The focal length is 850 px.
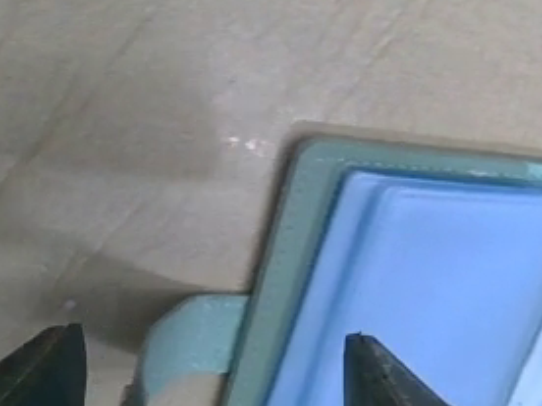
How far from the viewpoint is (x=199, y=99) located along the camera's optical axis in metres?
0.16

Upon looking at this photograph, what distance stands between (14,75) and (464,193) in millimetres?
99

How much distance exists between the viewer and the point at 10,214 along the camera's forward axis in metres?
0.16

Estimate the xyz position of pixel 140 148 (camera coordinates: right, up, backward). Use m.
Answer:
(-0.026, 0.011, -0.165)

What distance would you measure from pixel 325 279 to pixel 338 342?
0.02 meters

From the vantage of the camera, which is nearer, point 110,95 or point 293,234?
point 110,95

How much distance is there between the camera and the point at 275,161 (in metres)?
0.18

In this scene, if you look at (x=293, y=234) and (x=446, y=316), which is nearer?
(x=293, y=234)

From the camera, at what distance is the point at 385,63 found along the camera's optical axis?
6.90 inches

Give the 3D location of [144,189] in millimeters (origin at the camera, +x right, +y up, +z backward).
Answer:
(-26, 3, -170)

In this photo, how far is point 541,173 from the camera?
0.20m

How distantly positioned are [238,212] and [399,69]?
45 mm

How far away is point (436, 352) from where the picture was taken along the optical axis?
0.21m

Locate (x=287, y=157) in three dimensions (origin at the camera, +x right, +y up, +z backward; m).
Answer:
(0.003, 0.010, -0.178)

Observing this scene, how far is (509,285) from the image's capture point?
208 mm

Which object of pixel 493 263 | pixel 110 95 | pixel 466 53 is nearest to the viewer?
pixel 110 95

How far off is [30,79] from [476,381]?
0.454 feet

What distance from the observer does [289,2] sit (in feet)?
0.53

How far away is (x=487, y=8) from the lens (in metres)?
0.18

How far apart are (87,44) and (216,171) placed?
0.125 ft

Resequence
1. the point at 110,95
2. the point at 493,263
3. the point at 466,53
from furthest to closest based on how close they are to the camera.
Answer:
1. the point at 493,263
2. the point at 466,53
3. the point at 110,95
